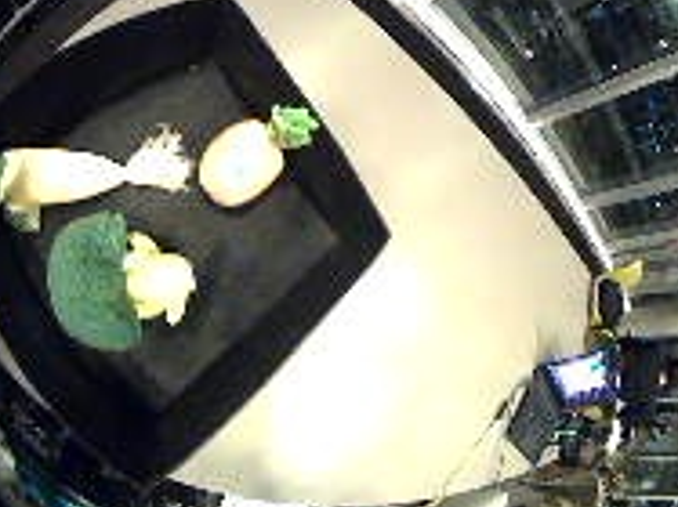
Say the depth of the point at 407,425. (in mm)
Looks like 478 millimetres.

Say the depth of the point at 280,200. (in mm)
Looks like 394 millimetres.

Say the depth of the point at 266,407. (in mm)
Looks like 377 millimetres.

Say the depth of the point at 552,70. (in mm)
Looks like 1244 millimetres.

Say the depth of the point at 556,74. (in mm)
Looks like 1250 millimetres.

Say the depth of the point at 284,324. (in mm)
Looks like 314 millimetres.

